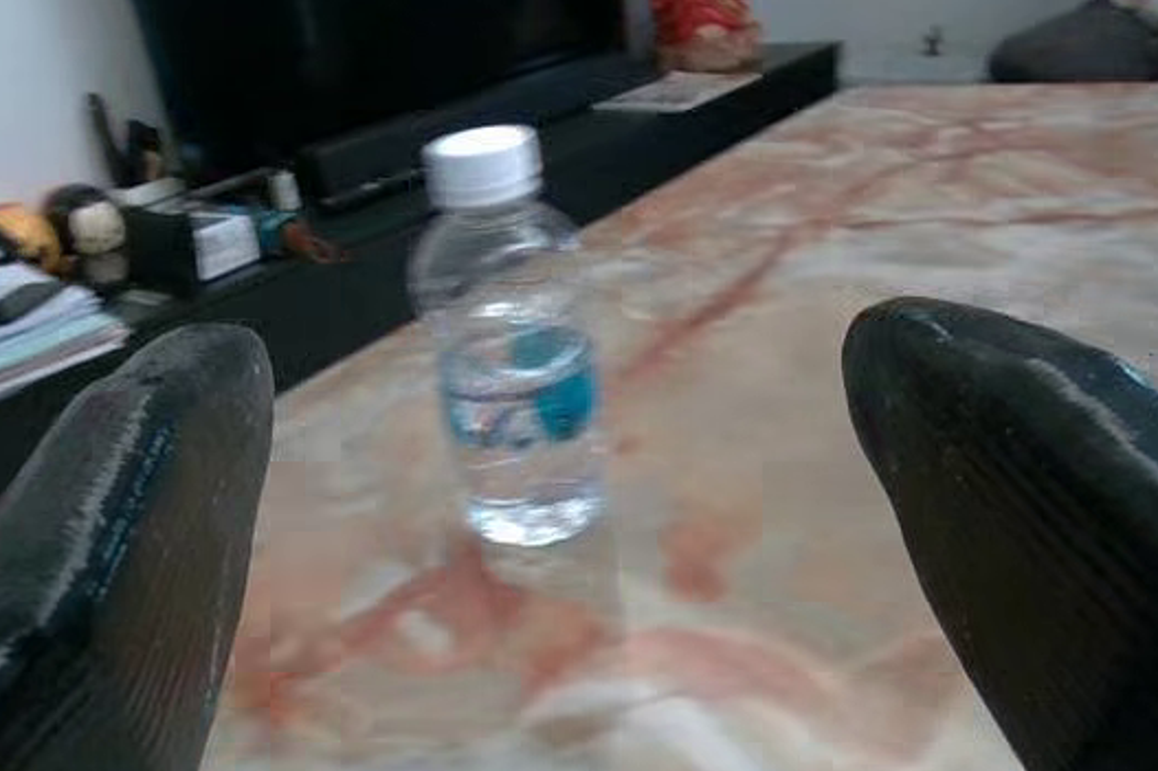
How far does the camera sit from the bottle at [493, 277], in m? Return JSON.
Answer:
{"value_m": 0.265}
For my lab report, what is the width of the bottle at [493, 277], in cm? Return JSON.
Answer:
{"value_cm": 4.6}
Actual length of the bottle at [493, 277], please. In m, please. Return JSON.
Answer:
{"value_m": 0.135}
